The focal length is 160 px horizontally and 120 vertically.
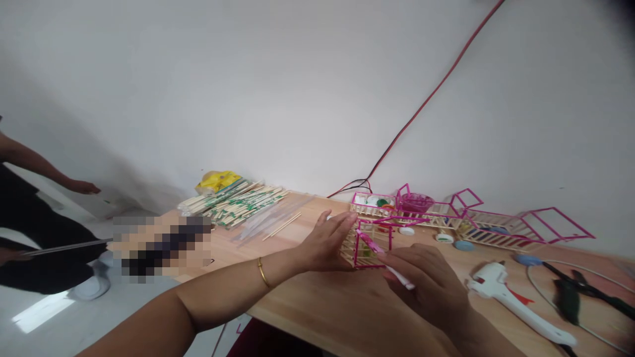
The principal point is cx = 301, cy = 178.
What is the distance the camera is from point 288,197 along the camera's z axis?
535 mm

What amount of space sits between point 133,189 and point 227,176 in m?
1.554

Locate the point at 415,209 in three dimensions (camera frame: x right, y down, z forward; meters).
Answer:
(0.297, 0.107, 0.409)

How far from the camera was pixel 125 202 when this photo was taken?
1384 millimetres

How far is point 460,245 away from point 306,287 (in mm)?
382

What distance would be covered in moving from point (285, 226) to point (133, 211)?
1766 millimetres

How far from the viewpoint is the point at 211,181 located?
0.471 meters

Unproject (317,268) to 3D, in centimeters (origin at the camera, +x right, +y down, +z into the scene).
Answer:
(2.8, 20.7, 27.4)

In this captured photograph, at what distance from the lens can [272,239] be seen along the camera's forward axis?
1.269 ft

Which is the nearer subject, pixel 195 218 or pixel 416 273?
pixel 416 273

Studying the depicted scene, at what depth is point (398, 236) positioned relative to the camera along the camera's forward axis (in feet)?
1.337

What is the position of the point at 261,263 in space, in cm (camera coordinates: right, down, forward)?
(-7.0, 19.8, 27.8)

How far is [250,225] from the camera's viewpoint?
42.4 cm

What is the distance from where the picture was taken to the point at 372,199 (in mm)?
454

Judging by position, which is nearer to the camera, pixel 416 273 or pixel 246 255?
pixel 416 273

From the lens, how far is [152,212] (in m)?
1.444

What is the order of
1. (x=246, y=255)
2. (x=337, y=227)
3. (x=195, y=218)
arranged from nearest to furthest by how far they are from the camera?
(x=337, y=227) → (x=246, y=255) → (x=195, y=218)

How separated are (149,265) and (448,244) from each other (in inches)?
26.41

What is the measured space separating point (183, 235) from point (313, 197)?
0.373m

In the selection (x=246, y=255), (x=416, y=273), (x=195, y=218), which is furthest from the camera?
(x=195, y=218)

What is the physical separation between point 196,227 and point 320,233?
0.323m

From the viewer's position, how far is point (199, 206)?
17.63 inches
